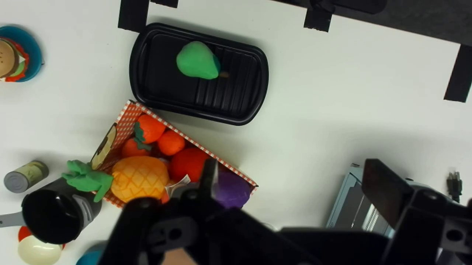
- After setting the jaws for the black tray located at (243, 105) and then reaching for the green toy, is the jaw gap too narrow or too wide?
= too wide
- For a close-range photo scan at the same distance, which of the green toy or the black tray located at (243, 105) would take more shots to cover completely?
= the black tray
